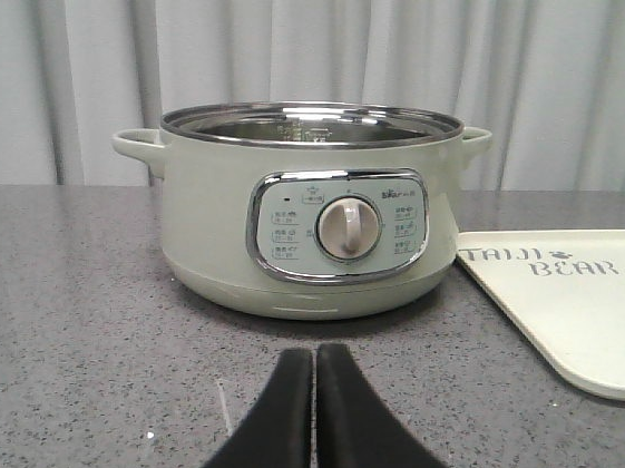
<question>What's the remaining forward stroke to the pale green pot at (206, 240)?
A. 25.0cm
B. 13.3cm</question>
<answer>A.</answer>
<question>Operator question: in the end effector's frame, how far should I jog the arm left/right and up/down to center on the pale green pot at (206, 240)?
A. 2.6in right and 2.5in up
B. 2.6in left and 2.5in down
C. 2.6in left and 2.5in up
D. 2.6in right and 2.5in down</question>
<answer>B.</answer>
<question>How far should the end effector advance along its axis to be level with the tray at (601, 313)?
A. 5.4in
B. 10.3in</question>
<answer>B.</answer>
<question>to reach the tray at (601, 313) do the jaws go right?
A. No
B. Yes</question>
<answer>B.</answer>
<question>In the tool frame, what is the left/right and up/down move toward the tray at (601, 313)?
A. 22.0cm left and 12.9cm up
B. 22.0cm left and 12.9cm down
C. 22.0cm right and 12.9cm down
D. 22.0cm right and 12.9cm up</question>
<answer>C.</answer>
